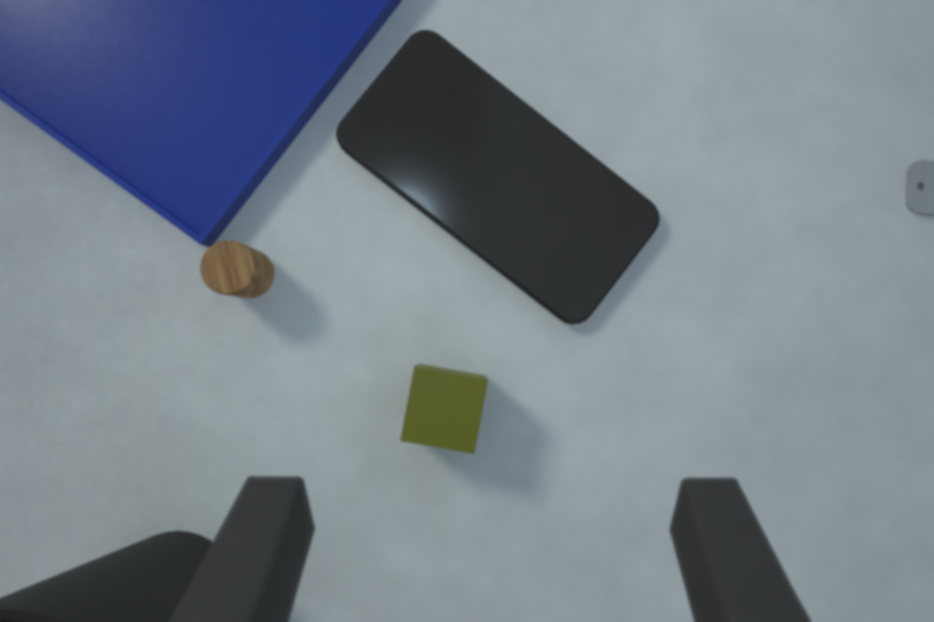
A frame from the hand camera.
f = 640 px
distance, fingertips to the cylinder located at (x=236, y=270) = 19.7 cm
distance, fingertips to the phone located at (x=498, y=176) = 20.7 cm
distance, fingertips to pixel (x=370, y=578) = 21.0 cm
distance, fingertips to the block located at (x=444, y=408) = 15.6 cm
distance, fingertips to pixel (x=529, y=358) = 19.0 cm
